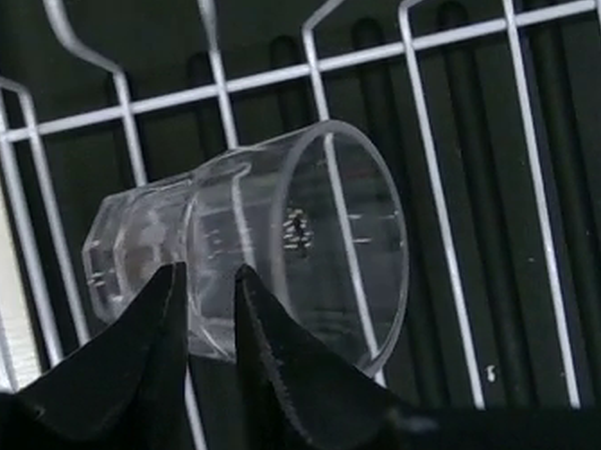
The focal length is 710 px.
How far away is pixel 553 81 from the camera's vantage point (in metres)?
0.253

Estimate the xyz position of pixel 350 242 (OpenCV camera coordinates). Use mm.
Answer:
(14, 5, 203)

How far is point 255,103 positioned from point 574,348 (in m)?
0.141

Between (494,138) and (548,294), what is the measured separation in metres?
0.058

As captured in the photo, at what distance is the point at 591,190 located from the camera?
255 millimetres

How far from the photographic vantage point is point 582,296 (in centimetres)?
26.0

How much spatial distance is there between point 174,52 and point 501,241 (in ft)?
0.434

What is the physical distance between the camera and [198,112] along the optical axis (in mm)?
241

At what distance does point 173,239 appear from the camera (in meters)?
0.198

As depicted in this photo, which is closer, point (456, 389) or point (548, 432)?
point (548, 432)

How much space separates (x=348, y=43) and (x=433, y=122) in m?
0.040

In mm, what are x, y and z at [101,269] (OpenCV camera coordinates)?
(-61, 14, 211)

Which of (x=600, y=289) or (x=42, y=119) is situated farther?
(x=600, y=289)

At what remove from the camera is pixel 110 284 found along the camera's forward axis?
20.9 centimetres

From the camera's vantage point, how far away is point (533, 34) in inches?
9.85

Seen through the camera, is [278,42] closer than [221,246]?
No

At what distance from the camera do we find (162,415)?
91mm
